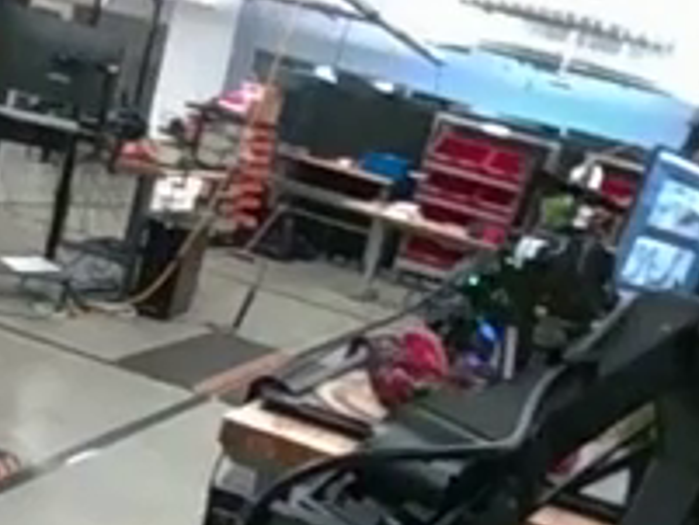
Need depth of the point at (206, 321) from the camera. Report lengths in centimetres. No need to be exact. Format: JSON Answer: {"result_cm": 602}
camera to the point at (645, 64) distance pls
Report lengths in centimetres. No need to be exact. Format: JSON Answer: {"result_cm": 540}
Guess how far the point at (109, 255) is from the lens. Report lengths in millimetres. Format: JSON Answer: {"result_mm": 5887}
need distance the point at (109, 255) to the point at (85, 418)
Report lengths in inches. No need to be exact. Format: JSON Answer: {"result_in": 72}
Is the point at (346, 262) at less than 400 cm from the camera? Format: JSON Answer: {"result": false}
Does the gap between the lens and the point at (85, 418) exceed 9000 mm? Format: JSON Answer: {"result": false}
